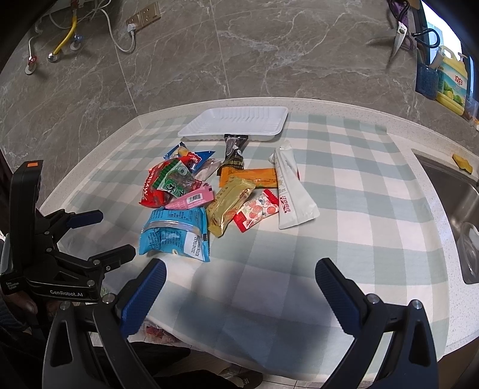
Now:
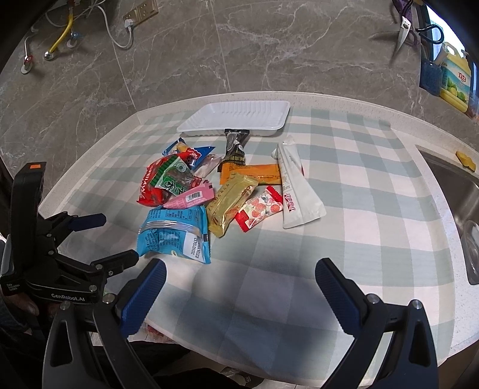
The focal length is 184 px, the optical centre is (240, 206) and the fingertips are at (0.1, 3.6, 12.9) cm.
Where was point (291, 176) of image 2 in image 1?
[287, 180]
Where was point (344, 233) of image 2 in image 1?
[337, 234]
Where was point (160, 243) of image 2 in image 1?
[161, 242]
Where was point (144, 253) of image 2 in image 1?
[146, 251]
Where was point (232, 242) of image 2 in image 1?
[230, 242]
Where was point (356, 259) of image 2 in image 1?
[349, 258]
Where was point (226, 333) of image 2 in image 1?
[223, 328]
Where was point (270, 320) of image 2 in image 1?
[264, 315]
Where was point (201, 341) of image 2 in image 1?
[199, 335]
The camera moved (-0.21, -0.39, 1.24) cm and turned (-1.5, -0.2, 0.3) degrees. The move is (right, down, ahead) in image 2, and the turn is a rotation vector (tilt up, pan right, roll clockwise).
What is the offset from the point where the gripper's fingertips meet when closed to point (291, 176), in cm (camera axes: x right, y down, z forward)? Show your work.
In image 1: (287, 180)
Lens distortion: small
With the camera's turn undone = (287, 180) rotated by (1.5, 0.2, -0.3) degrees = (288, 175)
Parallax in x = 288 - 291 = -3 px, too small to triangulate
Estimated depth ≈ 24.6 cm
Right of the camera ≈ 7.1 cm
Down from the camera ≈ -4.2 cm
Offset = (right, down, depth) - fingertips = (7.1, -4.2, 24.6) - (0.1, 3.6, 12.9) = (7.0, -7.8, 11.7) cm
Would the fingertips close on that exact spot? no
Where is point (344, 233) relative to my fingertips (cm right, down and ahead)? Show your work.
In image 1: (337, 234)
Lens distortion: too large to triangulate
Estimated depth ≈ 20.2 cm
Right of the camera ≈ 13.0 cm
Down from the camera ≈ 3.4 cm
Offset = (right, down, depth) - fingertips = (13.0, 3.4, 20.2) - (0.1, 3.6, 12.9) = (12.9, -0.2, 7.3) cm
Would the fingertips close on that exact spot? no
